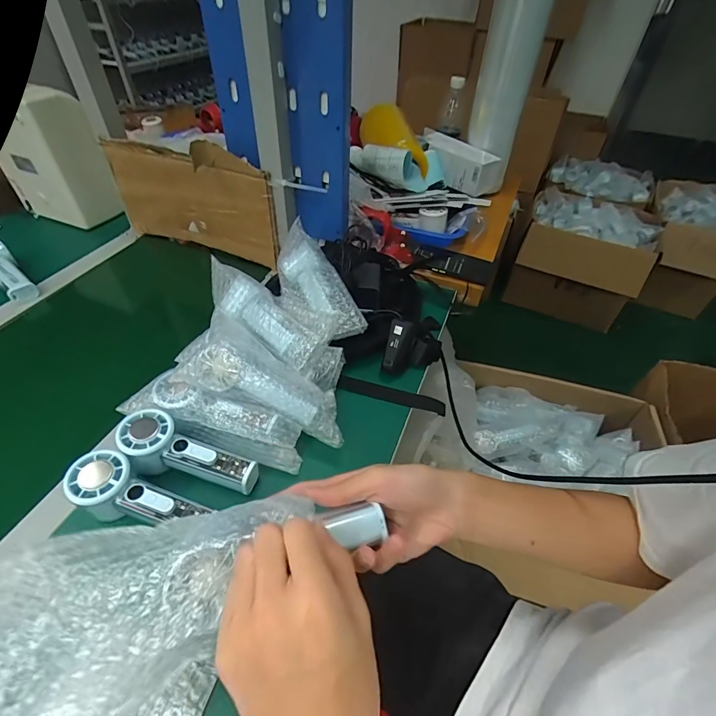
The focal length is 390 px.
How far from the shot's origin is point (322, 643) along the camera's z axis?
0.195 metres

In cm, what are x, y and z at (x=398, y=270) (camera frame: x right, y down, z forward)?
(7.4, -15.8, 70.4)

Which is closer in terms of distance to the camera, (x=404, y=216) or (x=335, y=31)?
(x=335, y=31)

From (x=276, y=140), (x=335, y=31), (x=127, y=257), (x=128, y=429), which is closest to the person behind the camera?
(x=128, y=429)

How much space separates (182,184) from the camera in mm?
670

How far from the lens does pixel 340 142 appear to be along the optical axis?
22.85 inches

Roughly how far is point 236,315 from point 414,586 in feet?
1.297

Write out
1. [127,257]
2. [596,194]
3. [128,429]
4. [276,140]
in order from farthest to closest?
[596,194] > [127,257] > [276,140] > [128,429]

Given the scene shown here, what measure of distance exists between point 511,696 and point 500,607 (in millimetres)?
74

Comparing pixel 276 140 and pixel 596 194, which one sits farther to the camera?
pixel 596 194

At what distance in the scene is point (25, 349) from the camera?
2.145 feet

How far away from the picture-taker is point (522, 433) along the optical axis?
0.853m

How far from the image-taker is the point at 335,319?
0.533m

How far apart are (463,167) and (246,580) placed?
2.935ft

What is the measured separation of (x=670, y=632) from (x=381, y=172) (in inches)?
30.89

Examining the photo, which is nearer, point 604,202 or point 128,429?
point 128,429

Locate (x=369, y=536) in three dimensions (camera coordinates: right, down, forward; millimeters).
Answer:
(8, 132, 287)

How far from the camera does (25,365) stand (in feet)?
2.154

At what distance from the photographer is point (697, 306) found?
1.634 meters

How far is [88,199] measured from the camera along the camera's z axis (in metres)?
0.764

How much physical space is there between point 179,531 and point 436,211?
2.330ft

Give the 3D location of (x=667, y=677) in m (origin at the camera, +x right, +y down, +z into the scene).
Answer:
(0.186, 0.192, 0.234)

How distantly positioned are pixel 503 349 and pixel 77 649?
2009mm
